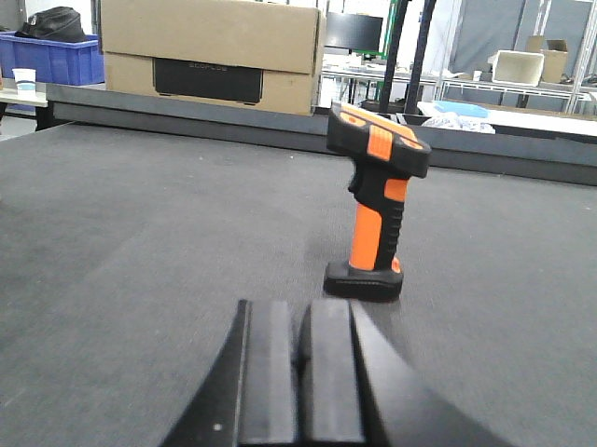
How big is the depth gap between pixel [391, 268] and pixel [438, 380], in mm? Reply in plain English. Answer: With pixel [438, 380] set to zero depth, pixel [391, 268] sits at 80 mm.
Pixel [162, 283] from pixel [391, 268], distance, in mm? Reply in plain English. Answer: Between pixel [162, 283] and pixel [391, 268], the distance is 219 mm.
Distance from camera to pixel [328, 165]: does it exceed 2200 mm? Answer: nope
